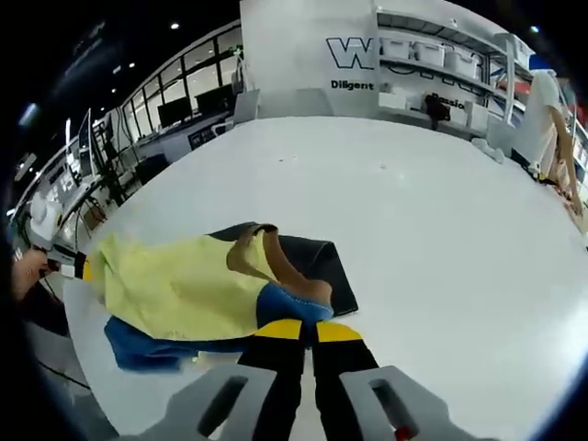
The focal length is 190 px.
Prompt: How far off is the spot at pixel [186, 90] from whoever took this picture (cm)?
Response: 265.5 cm

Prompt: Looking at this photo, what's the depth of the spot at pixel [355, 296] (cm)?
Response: 17.2 cm

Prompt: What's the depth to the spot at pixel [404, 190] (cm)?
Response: 29.7 cm

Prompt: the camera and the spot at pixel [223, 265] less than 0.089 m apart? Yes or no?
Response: no

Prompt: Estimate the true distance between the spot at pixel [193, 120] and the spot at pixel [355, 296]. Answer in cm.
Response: 274.7 cm

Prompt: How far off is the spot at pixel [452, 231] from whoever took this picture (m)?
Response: 0.218 m

